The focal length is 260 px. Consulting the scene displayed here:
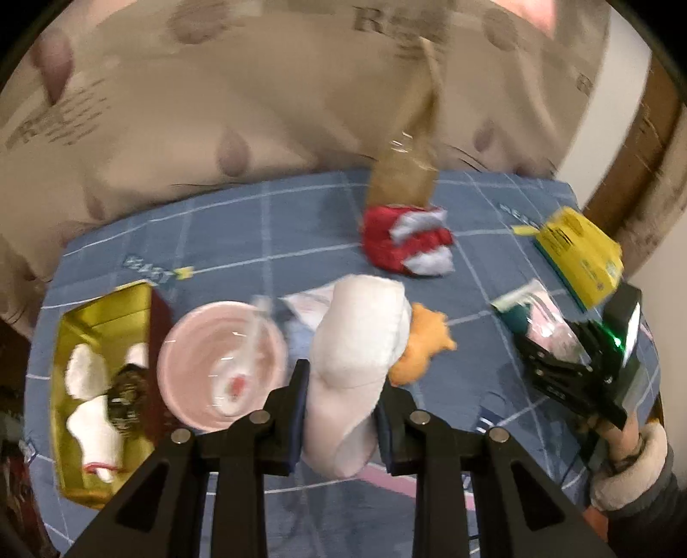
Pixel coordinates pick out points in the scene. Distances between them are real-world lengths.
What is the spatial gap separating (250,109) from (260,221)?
0.166 meters

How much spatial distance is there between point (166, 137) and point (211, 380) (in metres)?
0.334

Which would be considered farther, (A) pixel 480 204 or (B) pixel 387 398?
(A) pixel 480 204

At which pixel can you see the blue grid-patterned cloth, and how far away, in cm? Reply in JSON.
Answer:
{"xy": [266, 223], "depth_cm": 33.7}

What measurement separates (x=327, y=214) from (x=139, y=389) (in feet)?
1.018

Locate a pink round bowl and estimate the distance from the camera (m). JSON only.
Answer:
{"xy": [193, 356], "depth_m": 0.188}

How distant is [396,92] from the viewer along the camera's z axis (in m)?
0.290

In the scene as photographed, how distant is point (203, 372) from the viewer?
199 millimetres

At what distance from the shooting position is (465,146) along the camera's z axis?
1.305ft

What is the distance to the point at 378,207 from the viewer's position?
279 mm

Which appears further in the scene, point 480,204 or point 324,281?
point 480,204

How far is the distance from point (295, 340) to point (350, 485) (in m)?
0.135

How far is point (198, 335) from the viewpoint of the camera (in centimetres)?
18.8

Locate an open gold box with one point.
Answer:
(107, 309)

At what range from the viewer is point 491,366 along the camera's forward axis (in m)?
0.242

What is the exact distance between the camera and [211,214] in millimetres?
344

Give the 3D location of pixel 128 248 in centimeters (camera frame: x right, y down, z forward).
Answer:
(-33.3, -7.6, 31.3)

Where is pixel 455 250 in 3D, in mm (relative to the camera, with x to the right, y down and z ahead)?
(156, -62, 325)

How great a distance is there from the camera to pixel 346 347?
10.1 centimetres

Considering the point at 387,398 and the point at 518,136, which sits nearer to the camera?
the point at 387,398
